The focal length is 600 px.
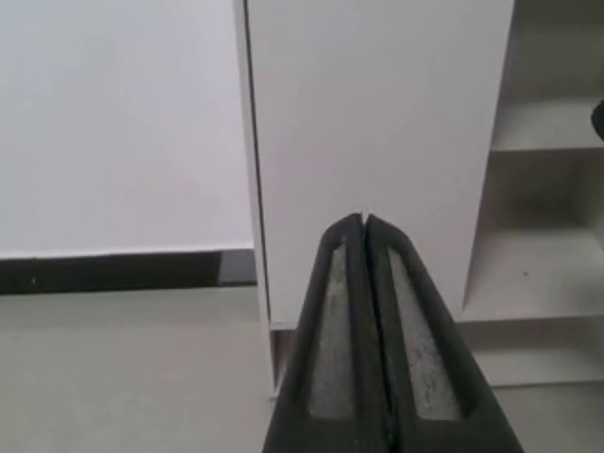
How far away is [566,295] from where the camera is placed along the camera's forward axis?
2.206 feet

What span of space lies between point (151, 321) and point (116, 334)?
0.048m

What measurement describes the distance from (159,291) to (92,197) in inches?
6.38

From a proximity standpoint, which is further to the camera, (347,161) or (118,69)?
(118,69)

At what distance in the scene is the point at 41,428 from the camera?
678 millimetres

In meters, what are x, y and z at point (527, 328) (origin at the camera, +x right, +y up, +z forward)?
(0.291, -0.132, 0.763)

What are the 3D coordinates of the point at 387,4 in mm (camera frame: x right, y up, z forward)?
(65, 167, 462)

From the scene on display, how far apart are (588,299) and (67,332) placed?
2.136 feet

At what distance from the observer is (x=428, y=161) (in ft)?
1.766

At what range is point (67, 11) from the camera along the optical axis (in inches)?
26.65

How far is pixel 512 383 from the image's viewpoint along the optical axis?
0.722 m

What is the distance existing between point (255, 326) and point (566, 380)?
1.317ft

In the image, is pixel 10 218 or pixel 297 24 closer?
pixel 297 24

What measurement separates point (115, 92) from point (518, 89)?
0.474 metres

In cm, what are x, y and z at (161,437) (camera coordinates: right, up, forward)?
(-15.9, -23.9, 66.8)

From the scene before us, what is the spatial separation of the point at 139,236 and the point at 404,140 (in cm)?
43.6

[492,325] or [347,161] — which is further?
[492,325]

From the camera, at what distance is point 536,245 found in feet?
2.413

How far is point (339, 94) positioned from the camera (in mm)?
498

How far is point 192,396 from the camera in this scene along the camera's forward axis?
0.712 metres

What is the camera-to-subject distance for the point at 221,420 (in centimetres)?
68.6
